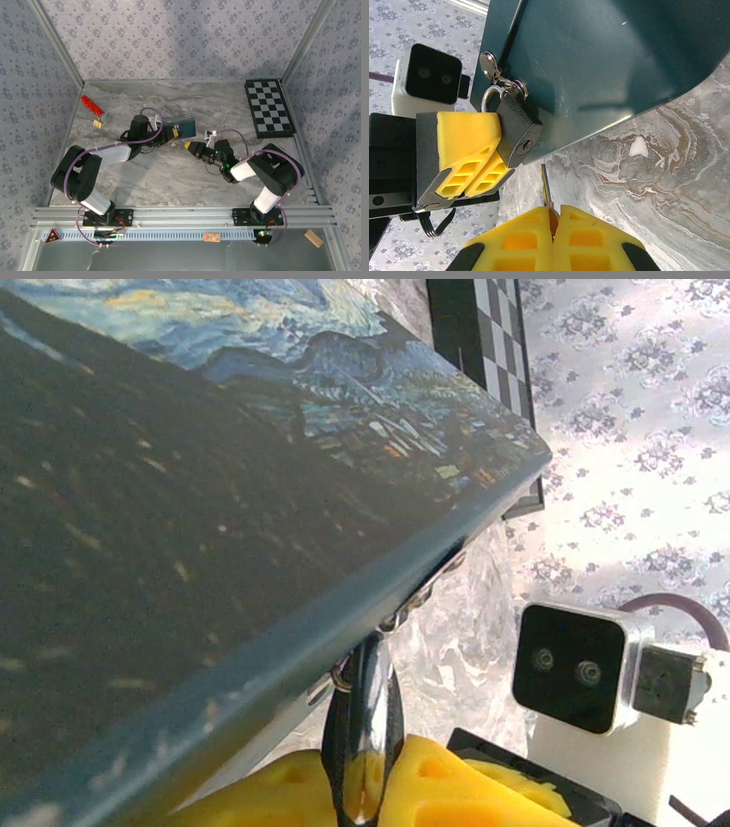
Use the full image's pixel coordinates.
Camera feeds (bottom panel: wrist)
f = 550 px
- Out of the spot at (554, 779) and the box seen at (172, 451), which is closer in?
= box seen at (172, 451)
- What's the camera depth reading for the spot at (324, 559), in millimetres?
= 67
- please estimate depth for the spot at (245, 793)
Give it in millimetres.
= 72
